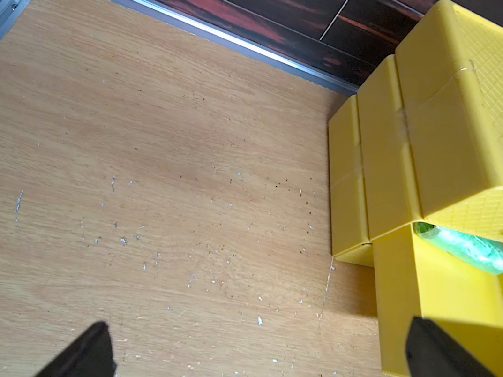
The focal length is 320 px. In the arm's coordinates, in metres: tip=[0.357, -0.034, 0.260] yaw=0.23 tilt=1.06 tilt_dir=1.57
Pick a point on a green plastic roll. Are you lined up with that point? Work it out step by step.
Green plastic roll: at (481, 252)
Where the gripper would land, going straight down: (156, 354)
Gap right in the image ≈ 0.310 m
Gap up in the image ≈ 0.088 m
Image right, in the arm's axes = (cos(yaw), sin(yaw)) = (cos(0.23), sin(0.23)) = (0.974, 0.228)
Image up, in the arm's axes = (-sin(yaw), cos(yaw)) = (-0.228, 0.974)
Move = gap right × image right + gap up × image up = 0.310 × (0.974, 0.228) + 0.088 × (-0.228, 0.974) = (0.282, 0.156) m
New position = tip + move = (0.357, -0.034) + (0.282, 0.156) = (0.639, 0.122) m
Distance to move = √(0.282² + 0.156²) = 0.322 m
Lined up (within 0.02 m)? 0.322 ≥ 0.02, so no
